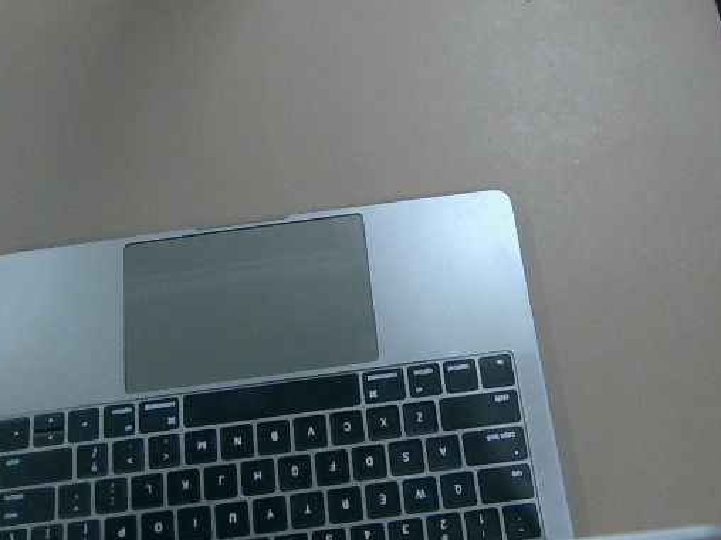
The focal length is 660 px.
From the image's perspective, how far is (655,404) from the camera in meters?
0.335

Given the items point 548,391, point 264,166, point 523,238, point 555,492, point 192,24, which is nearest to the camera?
point 555,492

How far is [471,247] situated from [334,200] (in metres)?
0.086

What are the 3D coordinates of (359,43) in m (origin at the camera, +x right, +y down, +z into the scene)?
(0.000, -0.143, 0.413)

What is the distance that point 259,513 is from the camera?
33.2 centimetres

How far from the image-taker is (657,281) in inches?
13.89

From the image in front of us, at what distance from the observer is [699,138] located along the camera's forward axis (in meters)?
0.373

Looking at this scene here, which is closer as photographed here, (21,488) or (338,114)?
(21,488)

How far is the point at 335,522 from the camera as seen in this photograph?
0.327m

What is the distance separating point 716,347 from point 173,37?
37.3 cm

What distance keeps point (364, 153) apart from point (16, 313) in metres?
0.216

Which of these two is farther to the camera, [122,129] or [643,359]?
[122,129]

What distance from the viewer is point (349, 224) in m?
0.371

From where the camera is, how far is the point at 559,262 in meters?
0.361

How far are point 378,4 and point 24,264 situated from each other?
0.264 meters

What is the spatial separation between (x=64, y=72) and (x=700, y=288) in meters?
0.405

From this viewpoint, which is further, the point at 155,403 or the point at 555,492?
the point at 155,403

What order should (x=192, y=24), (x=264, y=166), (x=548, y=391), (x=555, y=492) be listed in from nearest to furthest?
1. (x=555, y=492)
2. (x=548, y=391)
3. (x=264, y=166)
4. (x=192, y=24)

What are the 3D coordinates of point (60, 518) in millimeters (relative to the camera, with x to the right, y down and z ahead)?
(-152, 126, 343)

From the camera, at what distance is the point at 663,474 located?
12.82 inches

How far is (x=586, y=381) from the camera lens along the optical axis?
34.2 cm

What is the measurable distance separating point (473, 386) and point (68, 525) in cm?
21.7

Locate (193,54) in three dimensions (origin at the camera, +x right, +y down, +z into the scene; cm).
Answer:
(-10.5, -13.7, 42.2)
